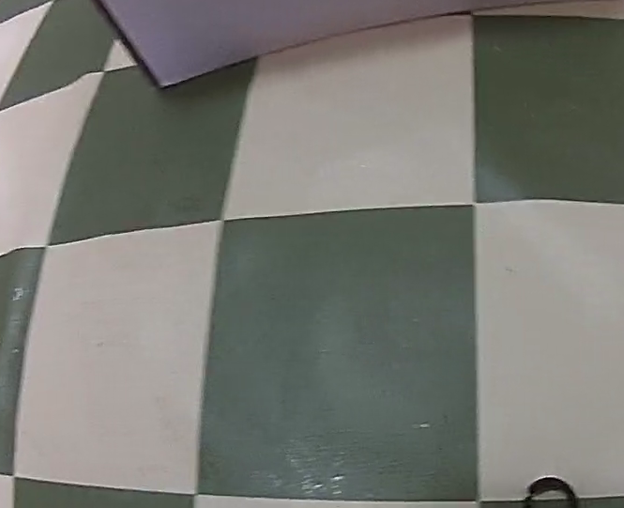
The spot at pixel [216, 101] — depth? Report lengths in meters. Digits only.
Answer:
0.205
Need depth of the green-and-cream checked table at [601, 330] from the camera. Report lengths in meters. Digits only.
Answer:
0.133
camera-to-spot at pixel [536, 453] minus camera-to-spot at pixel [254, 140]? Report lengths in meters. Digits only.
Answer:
-0.066
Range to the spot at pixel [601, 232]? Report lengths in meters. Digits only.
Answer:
0.144
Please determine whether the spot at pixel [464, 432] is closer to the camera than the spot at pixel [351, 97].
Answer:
yep
